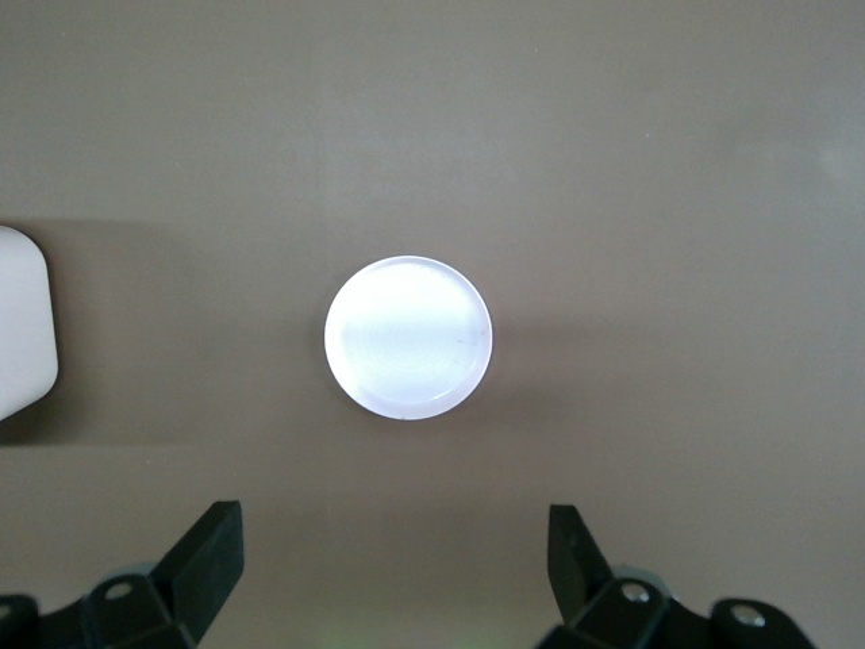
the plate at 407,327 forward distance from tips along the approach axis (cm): 43.3
